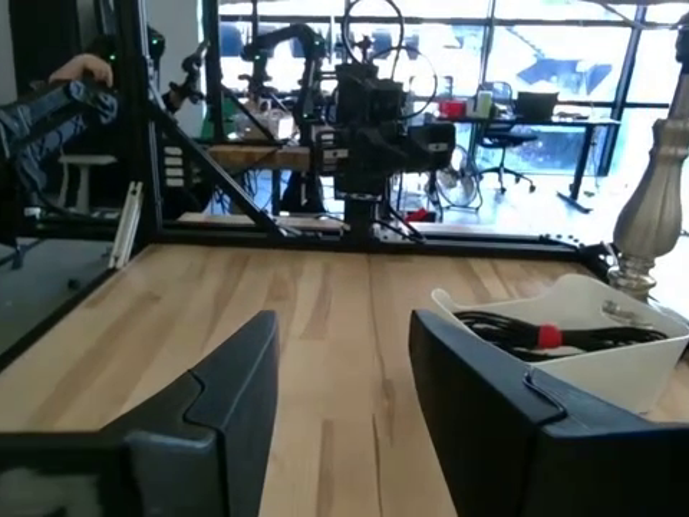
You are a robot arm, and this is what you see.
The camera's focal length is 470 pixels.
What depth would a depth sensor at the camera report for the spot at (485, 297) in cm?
64.7 cm
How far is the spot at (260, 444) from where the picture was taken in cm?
8.3 cm
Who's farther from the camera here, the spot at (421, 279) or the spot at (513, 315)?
the spot at (421, 279)
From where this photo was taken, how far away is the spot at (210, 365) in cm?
7.7 cm
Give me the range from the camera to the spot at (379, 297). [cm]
63.1 cm
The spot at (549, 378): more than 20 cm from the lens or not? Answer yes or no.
no
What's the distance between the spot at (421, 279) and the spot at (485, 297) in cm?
9.8 cm
